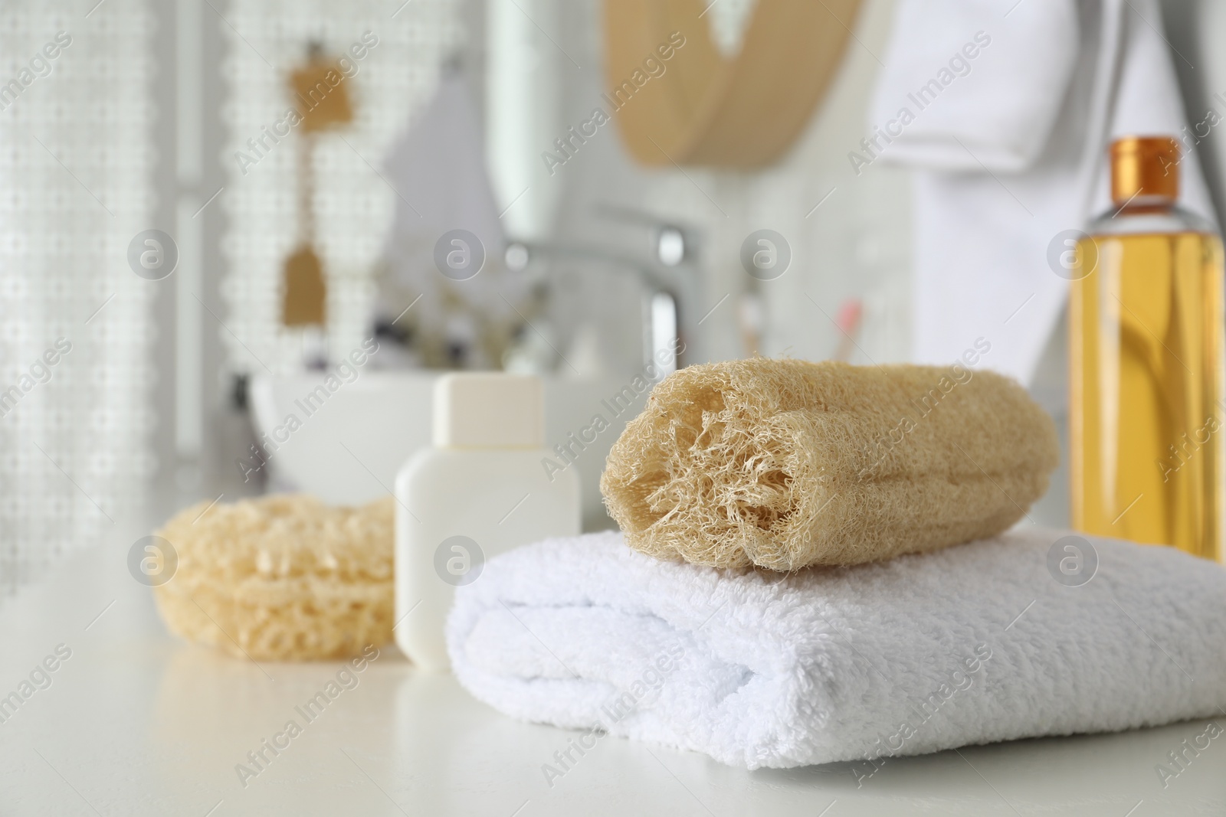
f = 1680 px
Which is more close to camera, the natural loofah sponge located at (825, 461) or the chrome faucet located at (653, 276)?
natural loofah sponge

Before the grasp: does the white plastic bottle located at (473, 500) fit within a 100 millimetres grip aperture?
yes

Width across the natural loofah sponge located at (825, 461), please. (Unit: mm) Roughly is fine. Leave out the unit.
62

